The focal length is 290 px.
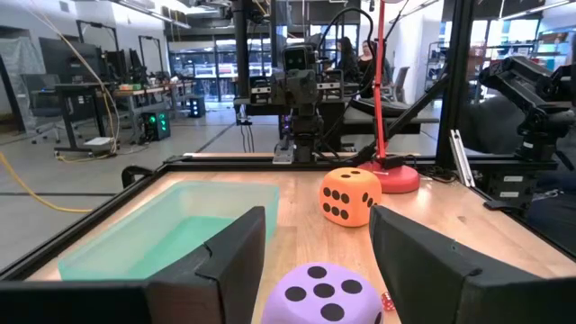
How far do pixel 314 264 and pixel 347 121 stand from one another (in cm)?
92.0

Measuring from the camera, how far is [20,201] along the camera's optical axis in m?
2.594

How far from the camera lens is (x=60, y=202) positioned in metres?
2.536

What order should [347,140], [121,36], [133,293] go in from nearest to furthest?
1. [133,293]
2. [347,140]
3. [121,36]

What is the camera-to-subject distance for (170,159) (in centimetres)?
80.9

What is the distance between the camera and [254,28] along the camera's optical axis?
118.6 centimetres

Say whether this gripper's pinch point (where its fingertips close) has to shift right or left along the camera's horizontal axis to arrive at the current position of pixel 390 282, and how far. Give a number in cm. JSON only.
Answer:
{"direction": "right", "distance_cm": 2.1}

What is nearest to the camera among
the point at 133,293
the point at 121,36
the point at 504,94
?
the point at 133,293

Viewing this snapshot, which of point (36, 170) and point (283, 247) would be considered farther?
point (36, 170)

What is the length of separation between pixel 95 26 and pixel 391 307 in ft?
18.660

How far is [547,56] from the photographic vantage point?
14.321 feet

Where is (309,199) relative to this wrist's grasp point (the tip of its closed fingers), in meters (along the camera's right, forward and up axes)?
(0.028, 0.481, -0.050)

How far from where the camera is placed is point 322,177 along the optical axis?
2.325 feet

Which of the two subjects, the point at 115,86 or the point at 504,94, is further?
the point at 115,86

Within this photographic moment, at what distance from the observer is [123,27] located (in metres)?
4.817

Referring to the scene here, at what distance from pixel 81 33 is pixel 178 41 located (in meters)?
1.434

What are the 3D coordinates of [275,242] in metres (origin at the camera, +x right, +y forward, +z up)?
(-0.022, 0.445, -0.118)

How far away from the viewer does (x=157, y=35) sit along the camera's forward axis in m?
5.135

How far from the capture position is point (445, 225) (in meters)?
0.484

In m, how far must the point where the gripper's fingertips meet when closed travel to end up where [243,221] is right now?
0.031

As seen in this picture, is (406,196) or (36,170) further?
(36,170)

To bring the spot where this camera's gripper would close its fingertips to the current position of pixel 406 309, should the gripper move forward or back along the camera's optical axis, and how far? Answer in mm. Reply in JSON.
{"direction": "back", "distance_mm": 29}

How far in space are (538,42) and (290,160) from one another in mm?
5580

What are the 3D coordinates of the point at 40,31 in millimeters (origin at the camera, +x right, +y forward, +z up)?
(-3687, 4269, 1984)

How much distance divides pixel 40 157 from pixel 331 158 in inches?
184.24

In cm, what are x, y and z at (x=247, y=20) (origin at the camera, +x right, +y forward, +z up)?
(-17.3, 118.5, 59.2)

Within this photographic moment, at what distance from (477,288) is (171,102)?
18.860 ft
